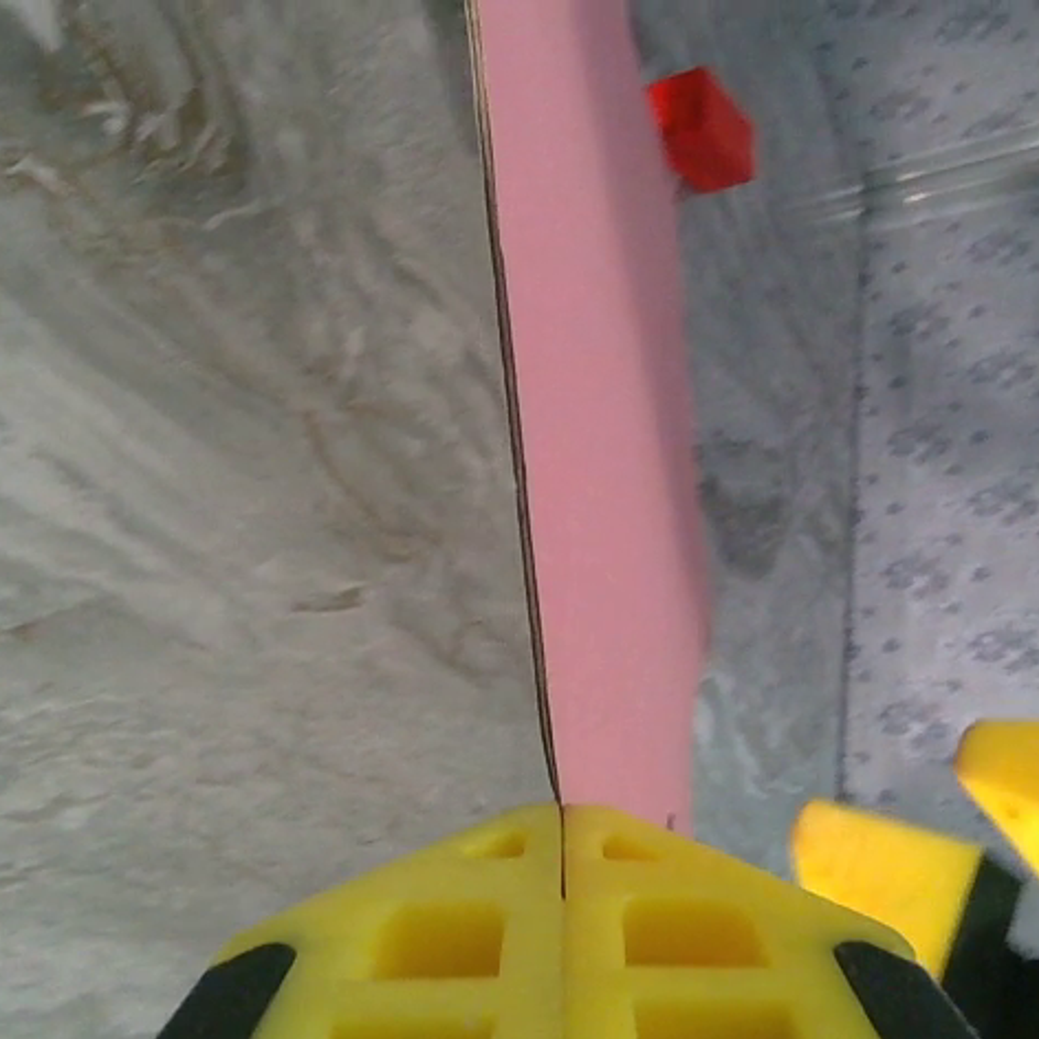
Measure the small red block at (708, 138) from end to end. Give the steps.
Actual size ≈ 5.9 cm
Edge pixels: (686, 71), (725, 188)
Apparent size = √((725 − 686)² + (188 − 71)²) = 123 px
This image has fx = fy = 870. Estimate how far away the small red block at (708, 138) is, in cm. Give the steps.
Distance = focal length × actual size ÷ apparent size = 870 × 5.9 ÷ 123 = 41.7 cm
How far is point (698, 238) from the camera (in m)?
0.438
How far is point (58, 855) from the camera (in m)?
0.167
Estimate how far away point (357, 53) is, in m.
0.245
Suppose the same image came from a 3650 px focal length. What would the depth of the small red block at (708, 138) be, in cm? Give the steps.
Distance = focal length × actual size ÷ apparent size = 3650 × 5.9 ÷ 123 = 175.1 cm
